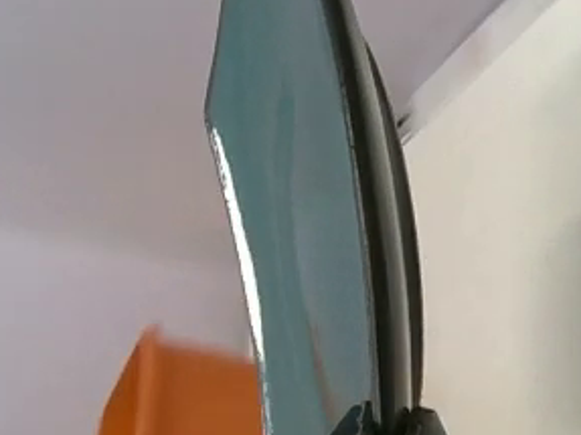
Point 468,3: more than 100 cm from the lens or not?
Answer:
No
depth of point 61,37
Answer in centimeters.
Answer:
64.5 cm
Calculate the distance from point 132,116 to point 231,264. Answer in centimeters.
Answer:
36.8 cm
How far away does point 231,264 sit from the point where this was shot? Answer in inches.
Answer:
42.3 in
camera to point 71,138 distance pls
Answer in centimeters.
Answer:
79.4 cm
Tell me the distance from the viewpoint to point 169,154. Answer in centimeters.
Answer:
80.8 cm
